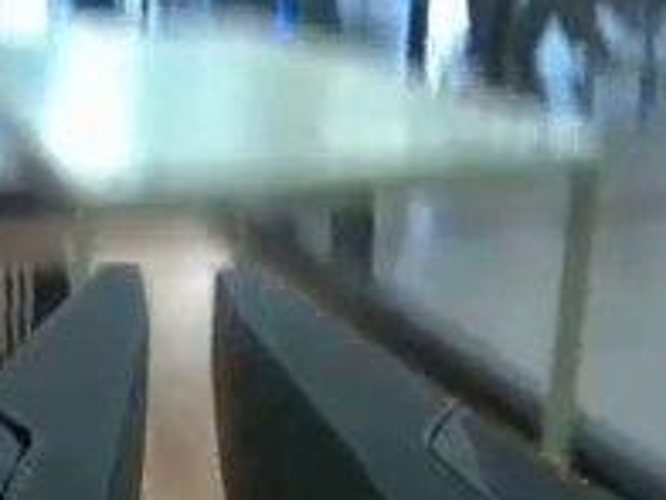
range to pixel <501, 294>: 10.1 ft
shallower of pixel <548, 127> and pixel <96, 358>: pixel <96, 358>
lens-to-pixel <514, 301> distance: 10.0 ft
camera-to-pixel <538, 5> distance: 14.8 ft
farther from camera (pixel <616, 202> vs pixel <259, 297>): pixel <616, 202>
